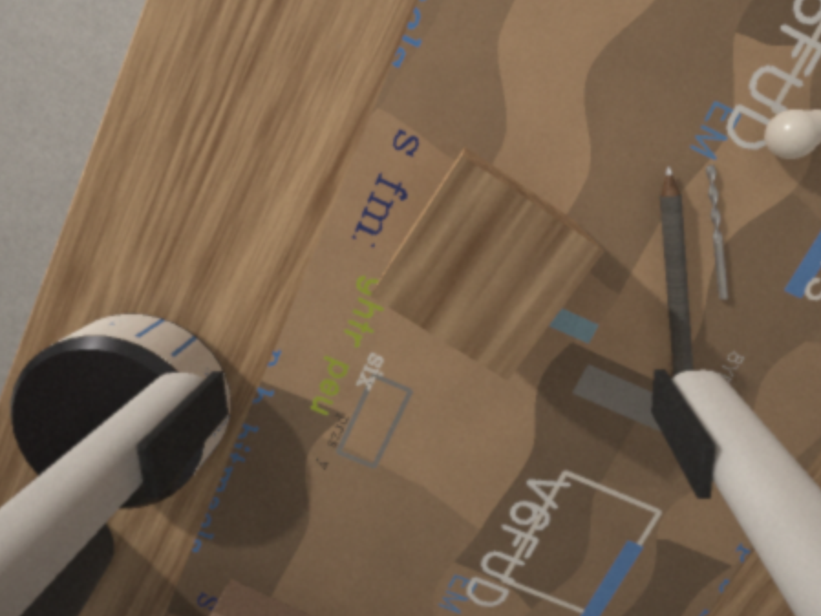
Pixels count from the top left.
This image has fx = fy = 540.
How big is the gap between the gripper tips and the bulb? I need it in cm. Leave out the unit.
19.9
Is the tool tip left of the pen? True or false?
true
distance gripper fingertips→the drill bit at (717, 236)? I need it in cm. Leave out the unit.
19.0
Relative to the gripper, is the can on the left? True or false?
true
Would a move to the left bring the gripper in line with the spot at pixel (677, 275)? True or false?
false
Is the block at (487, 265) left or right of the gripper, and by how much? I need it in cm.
right by 0.9
